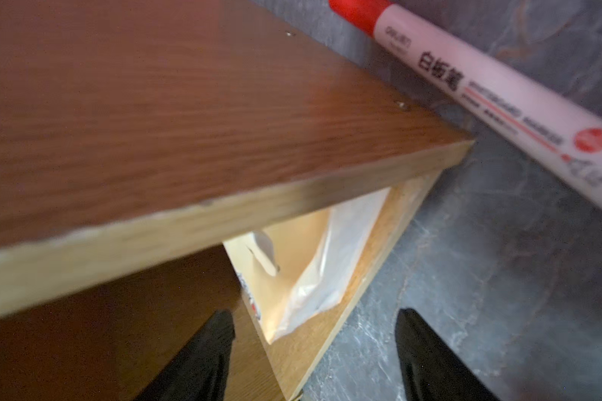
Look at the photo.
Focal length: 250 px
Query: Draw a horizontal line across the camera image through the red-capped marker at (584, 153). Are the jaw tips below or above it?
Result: below
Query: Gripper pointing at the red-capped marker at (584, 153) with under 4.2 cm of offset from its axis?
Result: no
